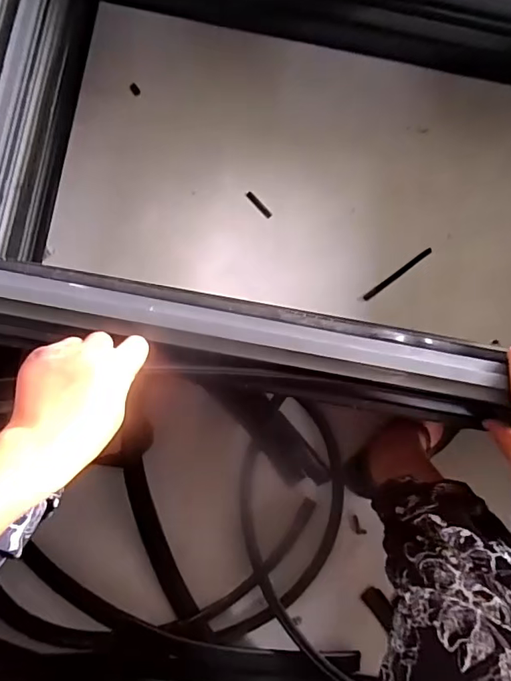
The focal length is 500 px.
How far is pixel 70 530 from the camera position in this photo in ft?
2.340

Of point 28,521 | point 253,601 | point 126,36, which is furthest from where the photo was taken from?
point 126,36

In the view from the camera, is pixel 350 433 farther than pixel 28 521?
Yes

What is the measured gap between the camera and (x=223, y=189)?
2.823 feet

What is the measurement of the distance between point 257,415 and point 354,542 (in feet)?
0.931

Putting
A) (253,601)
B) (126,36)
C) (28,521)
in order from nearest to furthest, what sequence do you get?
(28,521), (253,601), (126,36)

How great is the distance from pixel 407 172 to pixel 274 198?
246 mm

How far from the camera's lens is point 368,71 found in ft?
2.915

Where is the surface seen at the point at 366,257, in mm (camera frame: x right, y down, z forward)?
(190, -142, 849)

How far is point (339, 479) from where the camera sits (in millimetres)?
787

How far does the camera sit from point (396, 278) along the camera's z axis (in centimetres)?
85.1

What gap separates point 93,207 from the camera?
826mm

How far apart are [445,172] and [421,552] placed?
66.9cm

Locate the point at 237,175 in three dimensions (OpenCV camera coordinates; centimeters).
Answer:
(-3.2, -28.6, 86.4)

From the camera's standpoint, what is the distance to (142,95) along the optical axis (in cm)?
84.9

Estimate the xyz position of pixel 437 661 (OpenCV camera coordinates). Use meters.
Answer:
(0.140, 0.246, 0.382)

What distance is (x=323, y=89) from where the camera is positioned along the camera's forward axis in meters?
0.895

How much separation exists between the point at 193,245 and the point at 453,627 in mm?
663

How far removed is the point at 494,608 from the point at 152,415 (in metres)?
0.595

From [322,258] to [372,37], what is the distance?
0.384 metres

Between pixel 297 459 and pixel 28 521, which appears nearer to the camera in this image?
pixel 28 521

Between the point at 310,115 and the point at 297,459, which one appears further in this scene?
the point at 310,115

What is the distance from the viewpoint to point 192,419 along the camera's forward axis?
34.52 inches
